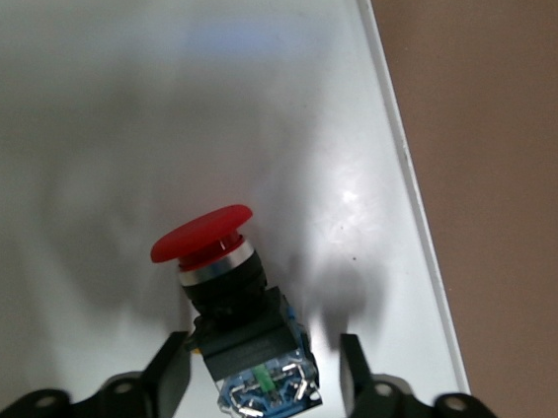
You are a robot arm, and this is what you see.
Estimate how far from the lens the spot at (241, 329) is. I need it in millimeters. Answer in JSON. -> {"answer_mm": 134}
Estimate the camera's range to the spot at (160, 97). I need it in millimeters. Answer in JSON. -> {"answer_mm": 150}
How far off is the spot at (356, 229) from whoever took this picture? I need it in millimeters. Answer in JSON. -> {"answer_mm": 156}
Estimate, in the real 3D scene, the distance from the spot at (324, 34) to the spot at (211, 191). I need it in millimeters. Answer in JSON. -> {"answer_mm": 75}
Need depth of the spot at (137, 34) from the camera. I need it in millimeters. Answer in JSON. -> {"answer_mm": 147}
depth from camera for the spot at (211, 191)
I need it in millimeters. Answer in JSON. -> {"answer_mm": 154}
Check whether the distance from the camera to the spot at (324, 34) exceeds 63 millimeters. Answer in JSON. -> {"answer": true}
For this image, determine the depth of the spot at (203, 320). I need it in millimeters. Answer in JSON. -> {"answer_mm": 146}
